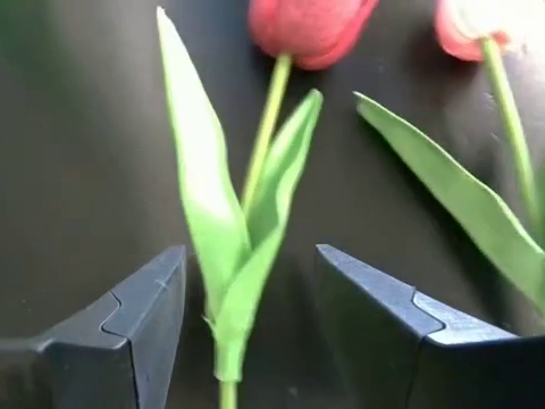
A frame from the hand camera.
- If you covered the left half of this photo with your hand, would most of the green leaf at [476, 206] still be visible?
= yes
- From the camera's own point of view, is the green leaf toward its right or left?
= right
